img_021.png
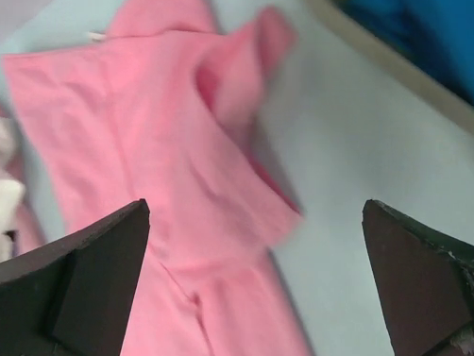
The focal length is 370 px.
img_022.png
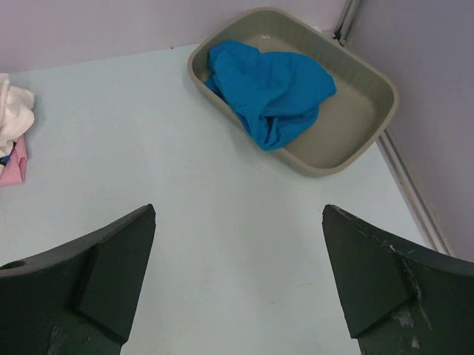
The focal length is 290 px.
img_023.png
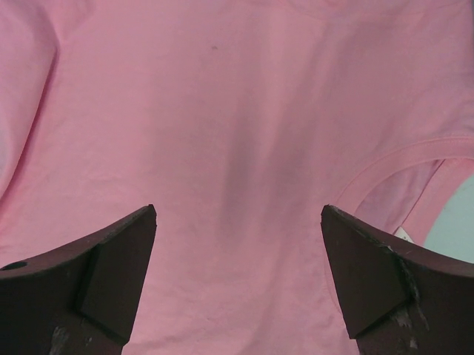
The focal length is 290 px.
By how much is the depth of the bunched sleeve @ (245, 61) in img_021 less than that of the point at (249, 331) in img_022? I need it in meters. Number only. 0.197
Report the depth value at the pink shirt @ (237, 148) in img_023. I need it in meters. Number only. 0.275
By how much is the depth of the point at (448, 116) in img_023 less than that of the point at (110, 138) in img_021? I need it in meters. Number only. 0.046
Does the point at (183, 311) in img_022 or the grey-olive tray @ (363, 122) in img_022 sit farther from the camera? grey-olive tray @ (363, 122) in img_022
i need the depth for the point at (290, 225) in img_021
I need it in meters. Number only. 0.225
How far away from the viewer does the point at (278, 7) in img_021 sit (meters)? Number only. 0.227
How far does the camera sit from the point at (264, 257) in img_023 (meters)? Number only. 0.267
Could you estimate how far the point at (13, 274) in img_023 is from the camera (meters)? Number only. 0.065
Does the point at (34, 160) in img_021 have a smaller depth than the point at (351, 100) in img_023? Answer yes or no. No
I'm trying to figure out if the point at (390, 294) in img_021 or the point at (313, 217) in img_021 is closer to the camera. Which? point at (390, 294) in img_021
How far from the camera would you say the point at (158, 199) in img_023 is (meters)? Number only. 0.287
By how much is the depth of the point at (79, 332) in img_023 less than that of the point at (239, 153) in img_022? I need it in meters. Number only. 0.442
